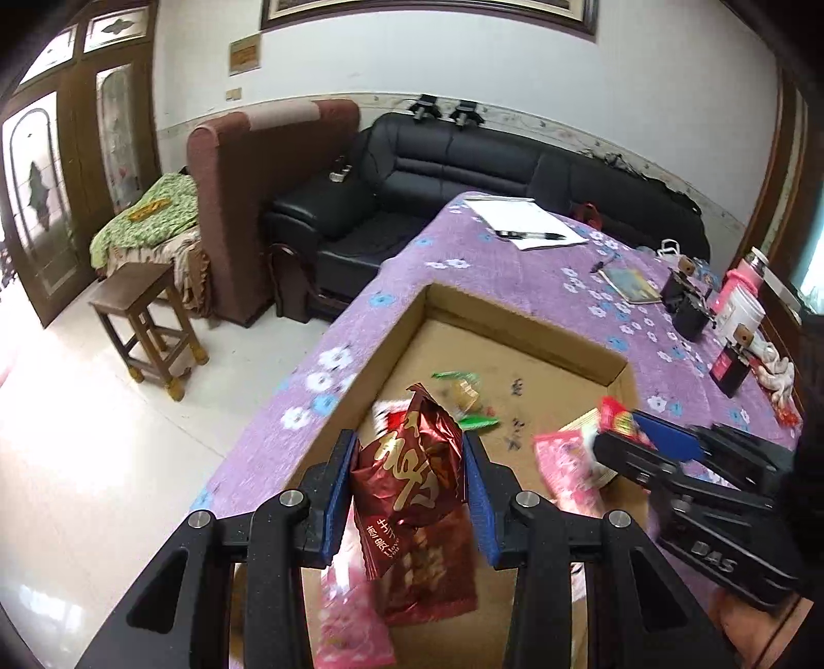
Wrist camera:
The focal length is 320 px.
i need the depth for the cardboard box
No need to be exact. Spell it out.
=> Twenty-six centimetres.
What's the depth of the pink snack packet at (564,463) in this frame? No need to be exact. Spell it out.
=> Eighteen centimetres.
